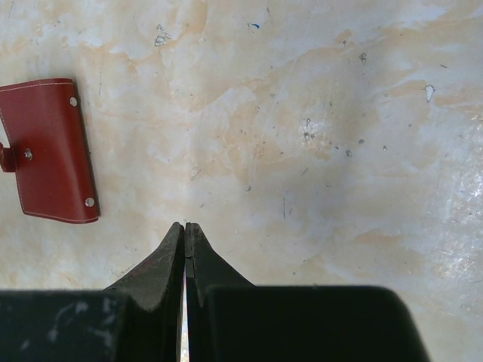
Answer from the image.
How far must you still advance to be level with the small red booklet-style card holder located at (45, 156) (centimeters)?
In the gripper's forward direction, the gap from the tips to the small red booklet-style card holder located at (45, 156) measures 9.0 cm.
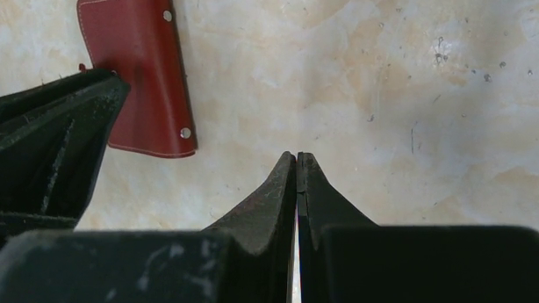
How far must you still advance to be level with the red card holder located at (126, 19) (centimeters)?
In the gripper's forward direction, the gap from the tips to the red card holder located at (126, 19) measures 10.5 cm.
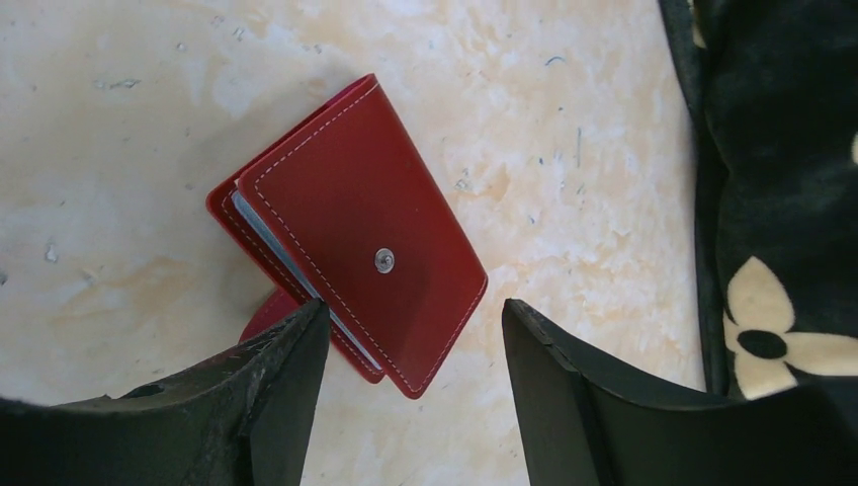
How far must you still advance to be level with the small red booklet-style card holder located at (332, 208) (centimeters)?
In the gripper's forward direction, the gap from the tips to the small red booklet-style card holder located at (332, 208) measures 1.9 cm.
